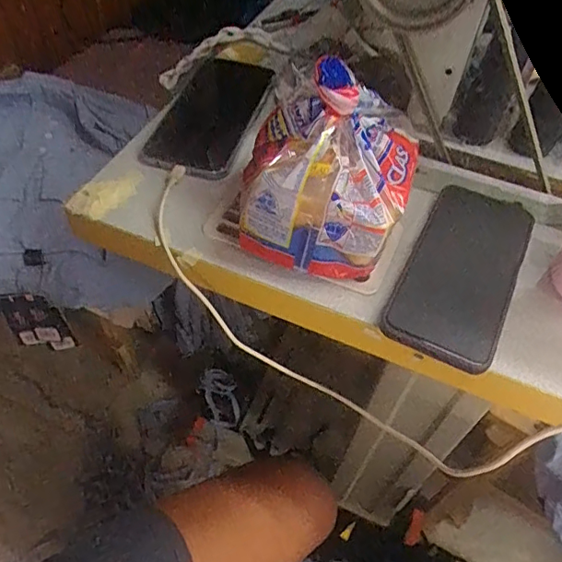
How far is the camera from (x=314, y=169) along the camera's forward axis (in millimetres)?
347

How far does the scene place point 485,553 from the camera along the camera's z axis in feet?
3.07

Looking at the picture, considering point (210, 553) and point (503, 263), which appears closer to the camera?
point (503, 263)

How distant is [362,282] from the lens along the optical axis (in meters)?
0.39

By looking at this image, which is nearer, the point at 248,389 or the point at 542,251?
the point at 542,251

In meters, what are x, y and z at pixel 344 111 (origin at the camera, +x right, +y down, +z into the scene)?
(0.043, -0.116, 0.355)

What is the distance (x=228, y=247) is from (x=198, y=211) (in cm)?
4.4

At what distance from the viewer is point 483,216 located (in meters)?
0.42

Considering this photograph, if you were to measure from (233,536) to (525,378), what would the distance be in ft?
0.98

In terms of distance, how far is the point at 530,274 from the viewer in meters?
0.40

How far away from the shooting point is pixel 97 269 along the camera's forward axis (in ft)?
2.34

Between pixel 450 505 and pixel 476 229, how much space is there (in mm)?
620

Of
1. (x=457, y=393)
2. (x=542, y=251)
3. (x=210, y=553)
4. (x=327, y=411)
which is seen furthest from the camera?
(x=327, y=411)

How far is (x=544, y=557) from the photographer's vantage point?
3.052 feet

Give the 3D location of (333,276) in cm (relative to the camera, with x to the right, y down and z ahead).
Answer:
(3.9, -0.3, 38.6)

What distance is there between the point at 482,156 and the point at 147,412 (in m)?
0.87

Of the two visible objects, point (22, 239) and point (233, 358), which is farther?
point (233, 358)

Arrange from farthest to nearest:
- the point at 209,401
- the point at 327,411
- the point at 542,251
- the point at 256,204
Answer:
the point at 327,411
the point at 209,401
the point at 542,251
the point at 256,204

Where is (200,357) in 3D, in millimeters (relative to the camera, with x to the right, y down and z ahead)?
(-156, 147, 1005)

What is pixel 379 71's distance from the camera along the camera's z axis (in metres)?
0.47

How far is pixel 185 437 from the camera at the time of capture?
3.257 ft

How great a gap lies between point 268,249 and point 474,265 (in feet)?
0.52

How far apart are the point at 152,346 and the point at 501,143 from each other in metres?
0.77
